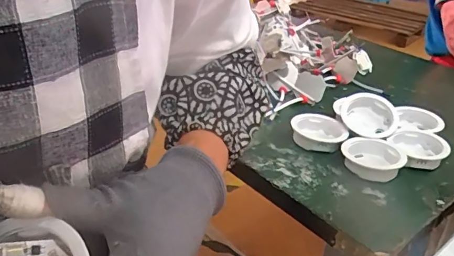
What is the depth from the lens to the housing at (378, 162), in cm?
51.2
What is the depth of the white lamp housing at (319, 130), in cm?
55.1
